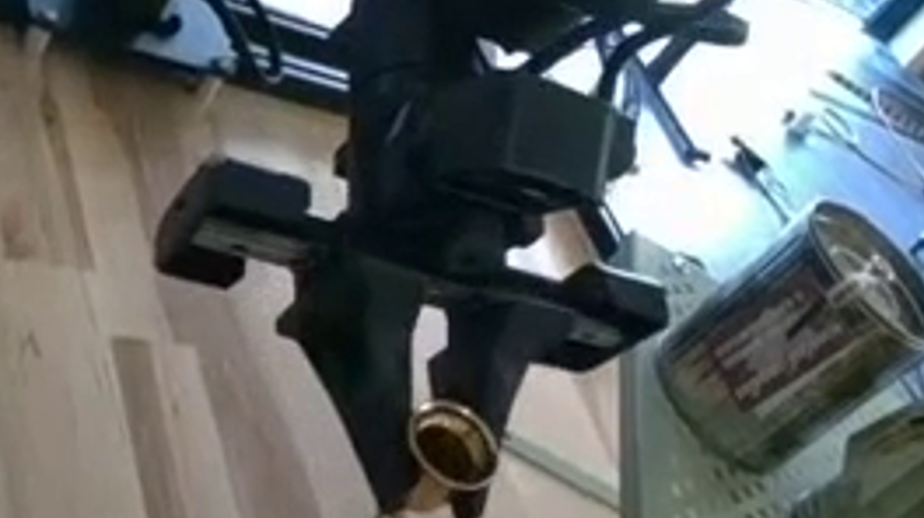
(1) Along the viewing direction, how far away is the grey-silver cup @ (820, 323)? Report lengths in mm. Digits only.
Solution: 429
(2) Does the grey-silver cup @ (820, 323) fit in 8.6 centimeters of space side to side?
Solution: Yep.
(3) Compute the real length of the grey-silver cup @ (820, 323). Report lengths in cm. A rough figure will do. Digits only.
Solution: 11
